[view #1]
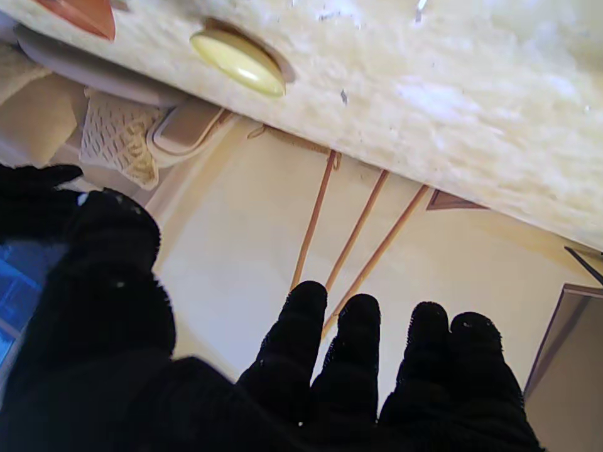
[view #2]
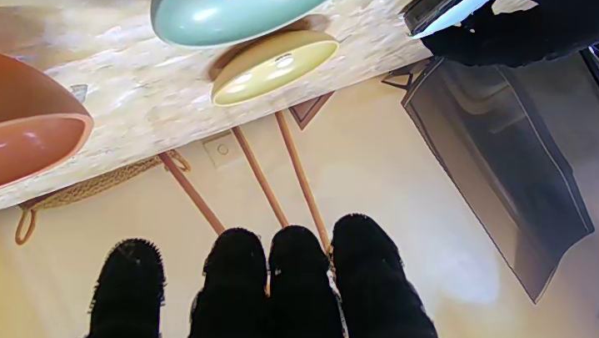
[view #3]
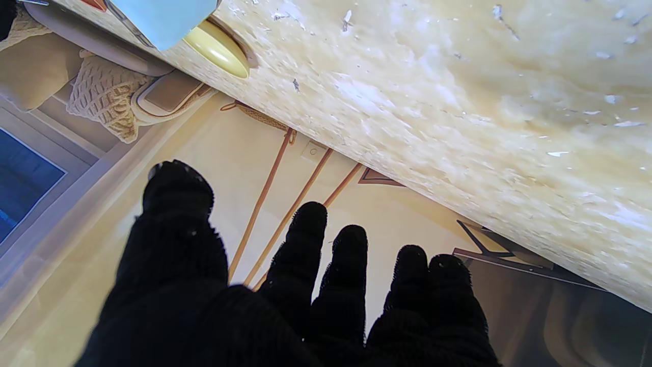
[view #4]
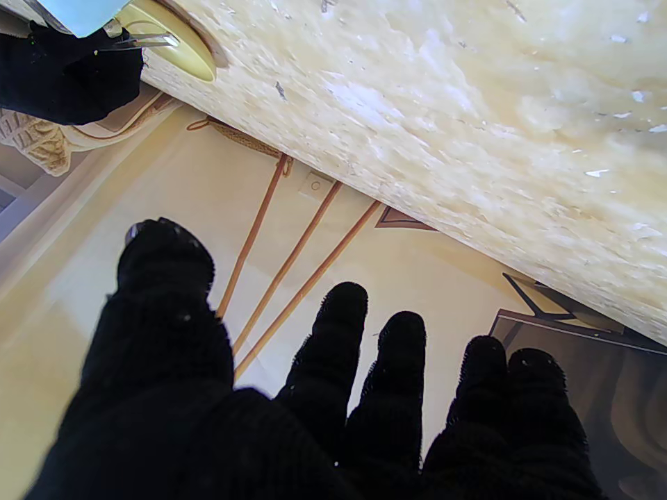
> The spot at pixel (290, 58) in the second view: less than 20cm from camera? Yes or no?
No
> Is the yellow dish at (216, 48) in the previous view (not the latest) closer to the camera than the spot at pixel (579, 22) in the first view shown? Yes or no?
No
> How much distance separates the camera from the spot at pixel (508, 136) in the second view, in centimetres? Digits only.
86.9
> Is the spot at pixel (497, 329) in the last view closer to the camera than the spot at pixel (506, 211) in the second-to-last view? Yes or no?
No
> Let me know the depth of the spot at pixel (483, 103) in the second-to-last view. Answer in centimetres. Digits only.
18.7
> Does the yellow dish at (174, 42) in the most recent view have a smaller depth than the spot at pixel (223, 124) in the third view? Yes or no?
Yes
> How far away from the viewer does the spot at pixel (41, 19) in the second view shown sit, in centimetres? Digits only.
17.0
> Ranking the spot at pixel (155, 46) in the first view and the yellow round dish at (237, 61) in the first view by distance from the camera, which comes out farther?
spot at pixel (155, 46) in the first view
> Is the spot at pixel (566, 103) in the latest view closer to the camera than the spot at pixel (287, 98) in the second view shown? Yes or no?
Yes
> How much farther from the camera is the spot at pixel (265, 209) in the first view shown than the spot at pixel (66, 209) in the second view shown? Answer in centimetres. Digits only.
13.3
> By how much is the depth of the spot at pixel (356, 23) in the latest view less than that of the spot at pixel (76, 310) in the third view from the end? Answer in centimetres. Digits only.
26.9
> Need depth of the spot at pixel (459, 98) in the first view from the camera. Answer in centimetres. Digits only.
23.6
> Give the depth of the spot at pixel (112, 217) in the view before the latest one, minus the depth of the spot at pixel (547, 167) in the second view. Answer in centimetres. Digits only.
-32.4
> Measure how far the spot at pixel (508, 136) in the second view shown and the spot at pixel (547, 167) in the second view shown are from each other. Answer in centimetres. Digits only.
11.1
